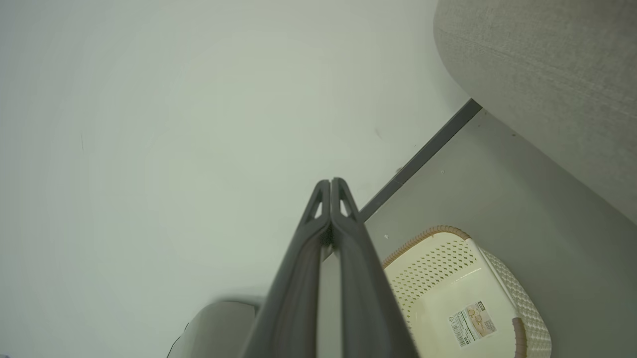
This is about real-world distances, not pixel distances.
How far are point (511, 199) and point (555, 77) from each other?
372 mm

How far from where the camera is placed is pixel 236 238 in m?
0.865

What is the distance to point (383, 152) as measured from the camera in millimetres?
655

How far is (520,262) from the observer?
0.415m

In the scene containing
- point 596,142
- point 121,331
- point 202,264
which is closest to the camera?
point 596,142

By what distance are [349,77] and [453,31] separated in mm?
258

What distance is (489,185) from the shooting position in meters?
0.509

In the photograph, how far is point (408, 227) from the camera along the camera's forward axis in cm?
65.8

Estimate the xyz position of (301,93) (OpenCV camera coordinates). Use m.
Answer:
(-0.039, -0.184, 0.534)

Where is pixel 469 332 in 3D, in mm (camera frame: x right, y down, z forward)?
(268, 276, 434)

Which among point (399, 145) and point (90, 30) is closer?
point (90, 30)

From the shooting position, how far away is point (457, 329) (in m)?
0.454

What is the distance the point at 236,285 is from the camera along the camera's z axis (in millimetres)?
1092

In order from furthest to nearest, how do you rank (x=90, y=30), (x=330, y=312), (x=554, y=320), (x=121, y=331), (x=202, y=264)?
(x=121, y=331) → (x=202, y=264) → (x=330, y=312) → (x=90, y=30) → (x=554, y=320)

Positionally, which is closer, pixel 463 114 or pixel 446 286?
pixel 446 286

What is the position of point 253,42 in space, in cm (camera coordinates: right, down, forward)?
(-12.4, -25.7, 46.0)

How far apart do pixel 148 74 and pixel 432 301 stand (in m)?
0.744

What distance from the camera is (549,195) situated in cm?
41.0

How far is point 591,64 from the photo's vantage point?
140 mm

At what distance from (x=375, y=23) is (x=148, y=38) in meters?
0.417

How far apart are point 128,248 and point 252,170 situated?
1.983 ft

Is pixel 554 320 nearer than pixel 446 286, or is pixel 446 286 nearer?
pixel 554 320

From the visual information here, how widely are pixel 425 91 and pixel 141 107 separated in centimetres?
62.3
